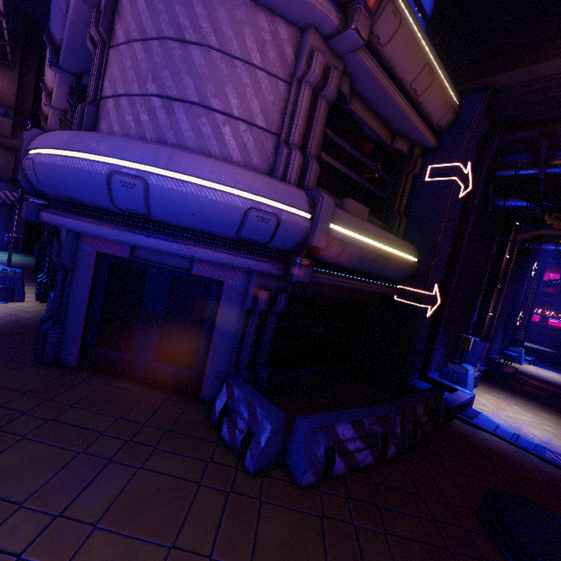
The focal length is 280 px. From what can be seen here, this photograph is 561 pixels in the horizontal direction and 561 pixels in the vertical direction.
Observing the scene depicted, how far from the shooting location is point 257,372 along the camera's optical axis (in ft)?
20.5

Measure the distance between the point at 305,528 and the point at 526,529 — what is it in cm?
361

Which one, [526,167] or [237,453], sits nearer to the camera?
[237,453]

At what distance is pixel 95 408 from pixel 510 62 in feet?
40.3

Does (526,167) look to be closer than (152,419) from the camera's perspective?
No

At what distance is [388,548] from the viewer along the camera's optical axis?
3645 mm

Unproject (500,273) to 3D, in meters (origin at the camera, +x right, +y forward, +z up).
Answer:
(11.24, 14.30, 0.38)

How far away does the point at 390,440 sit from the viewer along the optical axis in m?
5.44

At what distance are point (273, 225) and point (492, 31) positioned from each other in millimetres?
8859

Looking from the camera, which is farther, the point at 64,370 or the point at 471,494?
the point at 64,370

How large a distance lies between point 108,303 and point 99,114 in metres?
3.92

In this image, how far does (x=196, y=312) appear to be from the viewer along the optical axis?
6.02 metres

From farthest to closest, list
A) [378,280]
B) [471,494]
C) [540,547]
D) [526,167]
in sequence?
[526,167] > [378,280] > [471,494] > [540,547]

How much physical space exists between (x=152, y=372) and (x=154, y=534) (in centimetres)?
337

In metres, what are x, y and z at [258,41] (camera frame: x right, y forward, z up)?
(-0.41, 5.14, 4.38)

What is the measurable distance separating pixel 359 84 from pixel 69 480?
29.3 ft

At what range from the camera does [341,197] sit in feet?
24.4

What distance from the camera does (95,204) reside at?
4.65m

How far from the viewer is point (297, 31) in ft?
17.6

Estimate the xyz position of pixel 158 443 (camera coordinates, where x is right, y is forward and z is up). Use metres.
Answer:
(-1.97, 4.52, -2.64)

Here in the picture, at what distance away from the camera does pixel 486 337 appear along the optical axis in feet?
52.5

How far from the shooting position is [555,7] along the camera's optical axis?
678 centimetres

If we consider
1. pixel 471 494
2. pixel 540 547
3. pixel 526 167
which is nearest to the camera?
pixel 540 547
